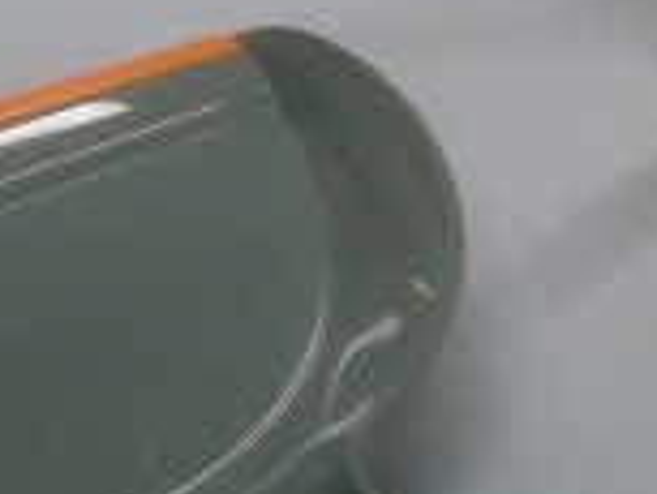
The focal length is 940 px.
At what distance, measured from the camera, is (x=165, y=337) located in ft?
0.64

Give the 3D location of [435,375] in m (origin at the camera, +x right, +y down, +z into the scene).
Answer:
(0.022, 0.026, 0.195)

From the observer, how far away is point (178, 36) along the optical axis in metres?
0.27

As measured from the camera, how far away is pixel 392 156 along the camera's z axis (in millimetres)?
231

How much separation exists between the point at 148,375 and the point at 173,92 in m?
0.09

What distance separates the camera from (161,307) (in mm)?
199

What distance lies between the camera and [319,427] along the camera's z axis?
0.596 ft

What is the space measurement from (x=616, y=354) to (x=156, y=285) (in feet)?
0.33

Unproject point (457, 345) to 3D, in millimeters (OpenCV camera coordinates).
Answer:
(27, 21, 201)

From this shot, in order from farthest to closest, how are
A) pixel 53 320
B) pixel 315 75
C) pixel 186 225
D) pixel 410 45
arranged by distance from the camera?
pixel 410 45, pixel 315 75, pixel 186 225, pixel 53 320

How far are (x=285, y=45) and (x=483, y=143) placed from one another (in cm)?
5.9

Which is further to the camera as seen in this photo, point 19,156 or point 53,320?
point 19,156

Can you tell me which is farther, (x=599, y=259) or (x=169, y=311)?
(x=599, y=259)

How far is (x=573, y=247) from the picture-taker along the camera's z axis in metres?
0.23

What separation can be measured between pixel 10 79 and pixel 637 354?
0.18 m

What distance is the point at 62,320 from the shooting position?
19.4 cm

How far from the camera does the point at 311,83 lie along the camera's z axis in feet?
0.80

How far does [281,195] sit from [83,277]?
5.2 cm

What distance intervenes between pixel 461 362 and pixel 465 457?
0.02 meters

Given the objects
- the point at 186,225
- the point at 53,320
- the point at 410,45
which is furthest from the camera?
the point at 410,45

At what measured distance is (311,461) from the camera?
0.17 metres

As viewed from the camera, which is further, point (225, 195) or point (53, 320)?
point (225, 195)

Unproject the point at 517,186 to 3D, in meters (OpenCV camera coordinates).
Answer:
(0.048, -0.016, 0.239)
